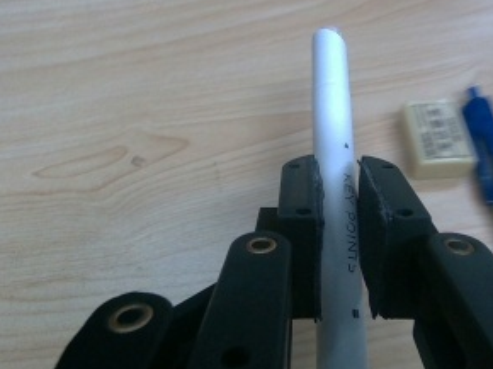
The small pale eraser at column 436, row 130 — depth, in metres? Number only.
0.148
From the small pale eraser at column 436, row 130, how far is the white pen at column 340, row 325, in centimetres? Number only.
9.1
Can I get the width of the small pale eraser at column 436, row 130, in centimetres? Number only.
2.5
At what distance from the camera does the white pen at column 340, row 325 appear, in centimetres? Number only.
9.1
